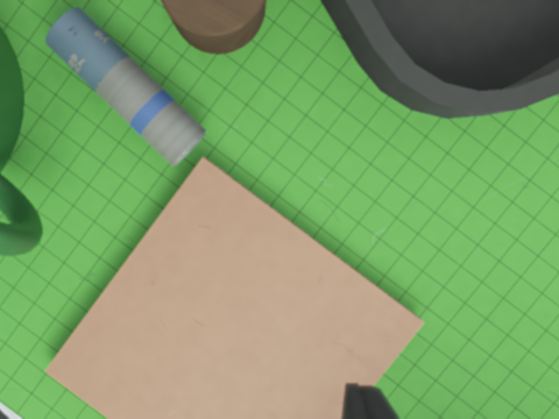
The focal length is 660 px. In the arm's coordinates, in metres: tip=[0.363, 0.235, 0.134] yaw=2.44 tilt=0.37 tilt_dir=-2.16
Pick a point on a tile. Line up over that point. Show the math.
Tile: pixel (231, 318)
Going straight down, the gripper lands at: (210, 270)
Offset right in the picture ≈ 0.008 m
Offset up in the picture ≈ -0.018 m
Picture right, in the arm's axes = (cos(yaw), sin(yaw)) = (cos(2.44), sin(2.44)) = (-0.764, 0.645)
Picture up, in the arm's axes = (-sin(yaw), cos(yaw)) = (-0.645, -0.764)
Move = offset right × picture right + offset up × picture up = 0.008 × (-0.764, 0.645) + (-0.018) × (-0.645, -0.764) = (0.005, 0.019) m
Target = tip + move = (0.363, 0.235) + (0.005, 0.019) = (0.368, 0.254) m
Distance to move = √(0.005² + 0.019²) = 0.01965 m
Lined up to begin with (within 0.02 m)? 0.01965 < 0.02, so yes
